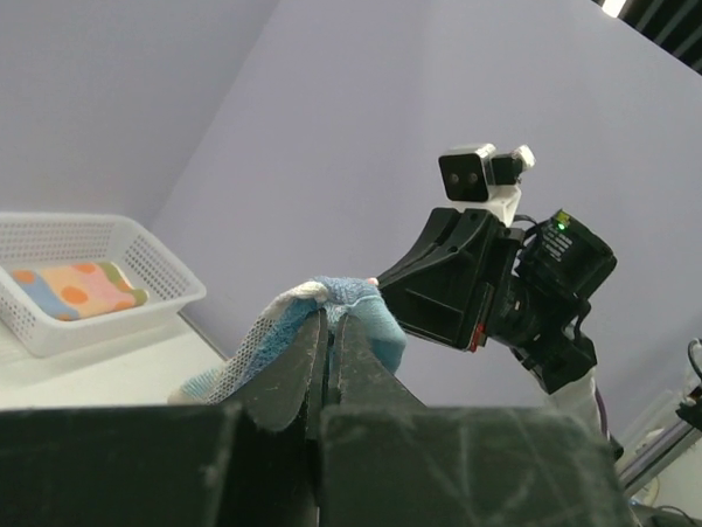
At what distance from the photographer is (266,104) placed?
37.27 inches

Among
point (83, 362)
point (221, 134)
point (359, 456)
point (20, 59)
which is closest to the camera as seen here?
point (359, 456)

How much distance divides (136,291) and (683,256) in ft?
3.24

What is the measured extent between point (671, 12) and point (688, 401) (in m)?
2.62

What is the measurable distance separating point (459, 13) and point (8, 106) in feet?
2.40

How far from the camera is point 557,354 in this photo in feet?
1.31

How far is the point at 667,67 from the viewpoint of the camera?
73.3cm

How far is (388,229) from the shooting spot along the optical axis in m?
0.88

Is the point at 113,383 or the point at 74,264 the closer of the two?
the point at 113,383

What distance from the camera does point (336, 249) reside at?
3.019 ft

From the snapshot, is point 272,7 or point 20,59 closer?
point 20,59

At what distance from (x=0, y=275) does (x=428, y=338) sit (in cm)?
62.3

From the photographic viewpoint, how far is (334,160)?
90.8cm

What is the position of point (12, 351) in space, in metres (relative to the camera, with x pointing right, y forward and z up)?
(-0.495, 0.659, -0.128)

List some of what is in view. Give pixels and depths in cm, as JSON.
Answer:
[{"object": "green light", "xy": [561, 222], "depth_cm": 36.8}]

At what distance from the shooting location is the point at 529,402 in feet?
2.72

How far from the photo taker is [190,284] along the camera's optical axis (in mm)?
921

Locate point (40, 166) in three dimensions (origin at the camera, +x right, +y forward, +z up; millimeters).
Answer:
(-502, 735, 157)
